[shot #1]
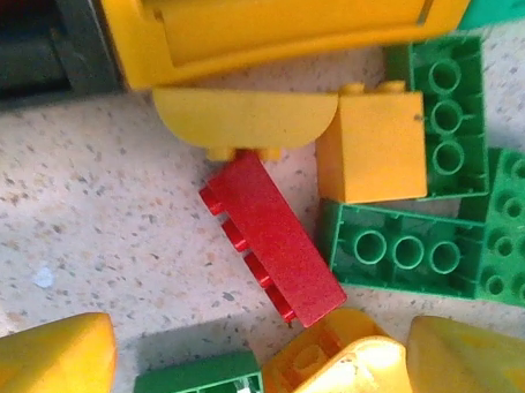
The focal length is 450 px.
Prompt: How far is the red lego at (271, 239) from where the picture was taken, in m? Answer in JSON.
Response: {"value_m": 0.163}

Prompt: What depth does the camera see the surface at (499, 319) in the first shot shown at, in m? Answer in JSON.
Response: {"value_m": 0.213}

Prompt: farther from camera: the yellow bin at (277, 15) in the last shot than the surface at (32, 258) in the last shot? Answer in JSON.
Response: {"value": false}

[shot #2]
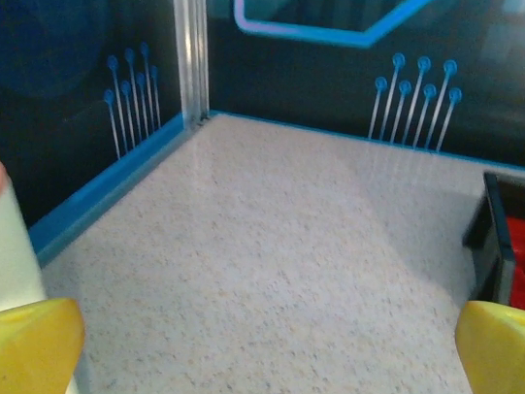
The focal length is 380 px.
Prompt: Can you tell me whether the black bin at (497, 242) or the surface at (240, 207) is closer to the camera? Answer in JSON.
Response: {"value": "black bin at (497, 242)"}

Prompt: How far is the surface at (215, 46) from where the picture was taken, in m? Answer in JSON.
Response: {"value_m": 0.651}

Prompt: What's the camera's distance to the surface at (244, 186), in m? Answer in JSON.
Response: {"value_m": 0.492}

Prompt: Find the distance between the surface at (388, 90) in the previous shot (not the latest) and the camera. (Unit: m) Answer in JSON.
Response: {"value_m": 0.162}

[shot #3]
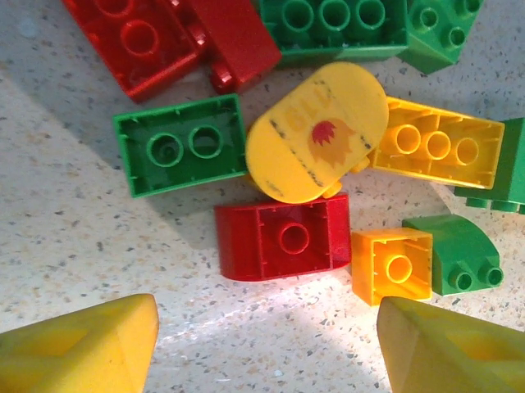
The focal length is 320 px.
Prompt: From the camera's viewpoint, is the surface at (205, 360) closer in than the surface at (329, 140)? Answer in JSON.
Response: {"value": false}

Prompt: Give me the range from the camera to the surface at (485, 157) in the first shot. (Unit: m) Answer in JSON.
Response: {"value_m": 0.178}

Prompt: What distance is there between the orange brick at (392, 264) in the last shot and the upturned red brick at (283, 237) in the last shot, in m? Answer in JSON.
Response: {"value_m": 0.055}

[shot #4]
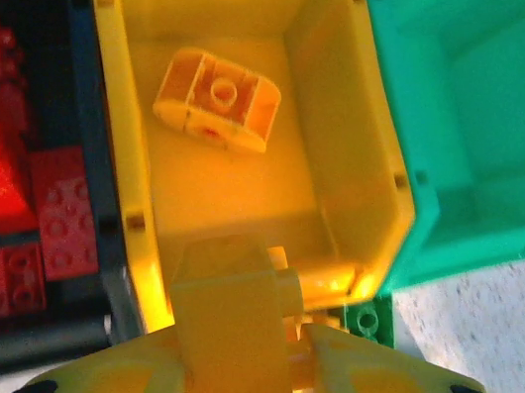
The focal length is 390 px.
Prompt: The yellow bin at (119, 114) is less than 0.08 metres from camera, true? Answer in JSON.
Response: {"value": false}

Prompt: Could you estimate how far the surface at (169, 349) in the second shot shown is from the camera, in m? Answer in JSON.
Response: {"value_m": 0.301}

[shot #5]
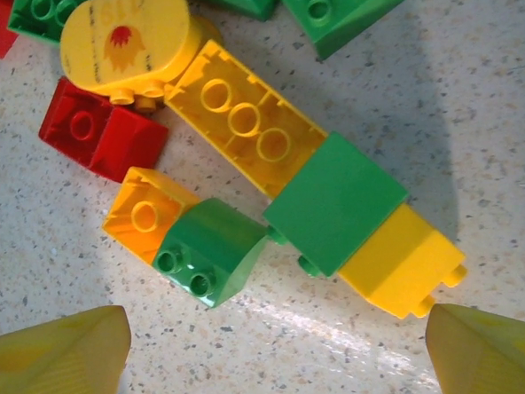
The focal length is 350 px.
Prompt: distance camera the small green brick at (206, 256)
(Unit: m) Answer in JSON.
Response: {"value_m": 0.132}

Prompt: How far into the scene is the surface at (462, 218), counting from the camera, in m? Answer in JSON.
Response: {"value_m": 0.129}

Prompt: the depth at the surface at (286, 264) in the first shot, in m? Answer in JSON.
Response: {"value_m": 0.165}

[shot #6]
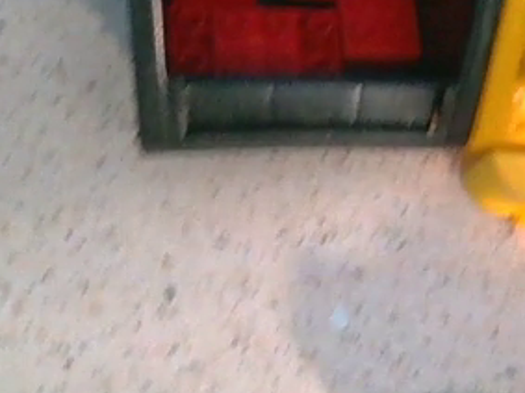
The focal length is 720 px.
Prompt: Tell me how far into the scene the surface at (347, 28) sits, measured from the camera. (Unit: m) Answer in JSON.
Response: {"value_m": 0.283}

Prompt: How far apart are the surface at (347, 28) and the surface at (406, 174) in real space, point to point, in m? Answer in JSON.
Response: {"value_m": 0.063}

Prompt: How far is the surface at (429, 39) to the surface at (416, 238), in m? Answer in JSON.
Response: {"value_m": 0.078}

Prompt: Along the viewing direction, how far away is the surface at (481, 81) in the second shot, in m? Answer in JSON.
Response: {"value_m": 0.544}

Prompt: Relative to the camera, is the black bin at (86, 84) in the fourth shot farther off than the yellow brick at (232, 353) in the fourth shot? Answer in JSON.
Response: {"value": true}

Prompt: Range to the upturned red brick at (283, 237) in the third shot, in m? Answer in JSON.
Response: {"value_m": 0.137}

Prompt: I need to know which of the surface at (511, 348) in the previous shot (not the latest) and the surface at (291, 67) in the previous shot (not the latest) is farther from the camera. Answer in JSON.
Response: {"value": "surface at (291, 67) in the previous shot (not the latest)"}

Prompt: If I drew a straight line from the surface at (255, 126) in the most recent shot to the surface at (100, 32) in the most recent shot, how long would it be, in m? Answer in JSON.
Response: {"value_m": 0.081}

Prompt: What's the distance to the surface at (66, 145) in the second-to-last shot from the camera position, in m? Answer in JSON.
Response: {"value_m": 0.162}

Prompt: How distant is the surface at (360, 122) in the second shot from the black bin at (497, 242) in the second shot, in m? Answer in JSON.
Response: {"value_m": 0.371}

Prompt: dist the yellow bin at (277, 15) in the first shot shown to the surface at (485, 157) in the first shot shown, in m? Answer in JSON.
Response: {"value_m": 0.101}

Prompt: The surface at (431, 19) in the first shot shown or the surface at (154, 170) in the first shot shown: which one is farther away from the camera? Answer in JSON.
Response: {"value": "surface at (154, 170) in the first shot shown"}

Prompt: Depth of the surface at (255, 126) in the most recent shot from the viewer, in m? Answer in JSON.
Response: {"value_m": 0.256}

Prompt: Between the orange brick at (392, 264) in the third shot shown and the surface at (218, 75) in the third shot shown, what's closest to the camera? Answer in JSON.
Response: {"value": "surface at (218, 75) in the third shot shown"}

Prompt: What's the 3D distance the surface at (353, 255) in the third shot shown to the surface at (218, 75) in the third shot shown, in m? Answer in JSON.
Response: {"value_m": 0.103}

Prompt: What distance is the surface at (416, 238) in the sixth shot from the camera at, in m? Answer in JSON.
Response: {"value_m": 0.287}

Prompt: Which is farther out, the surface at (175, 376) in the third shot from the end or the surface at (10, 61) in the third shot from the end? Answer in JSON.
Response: {"value": "surface at (10, 61) in the third shot from the end"}

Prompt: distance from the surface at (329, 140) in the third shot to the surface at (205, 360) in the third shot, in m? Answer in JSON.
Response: {"value_m": 0.119}

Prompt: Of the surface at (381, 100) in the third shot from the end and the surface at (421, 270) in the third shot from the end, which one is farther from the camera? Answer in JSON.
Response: {"value": "surface at (421, 270) in the third shot from the end"}

